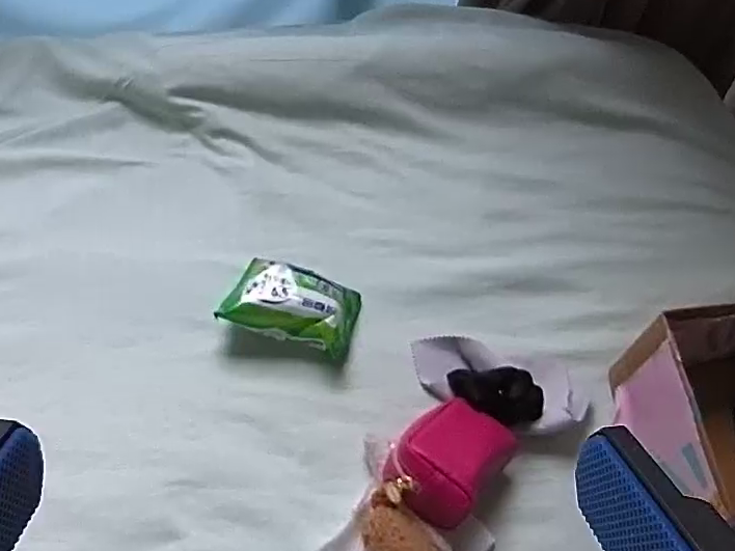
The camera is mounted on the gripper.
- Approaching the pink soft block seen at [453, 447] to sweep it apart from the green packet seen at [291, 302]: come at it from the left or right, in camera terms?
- Left
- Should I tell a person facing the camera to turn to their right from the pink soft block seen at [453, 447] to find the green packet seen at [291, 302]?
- Yes
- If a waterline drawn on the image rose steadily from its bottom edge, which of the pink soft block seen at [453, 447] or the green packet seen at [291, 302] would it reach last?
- The green packet
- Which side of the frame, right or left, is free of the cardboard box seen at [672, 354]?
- Left
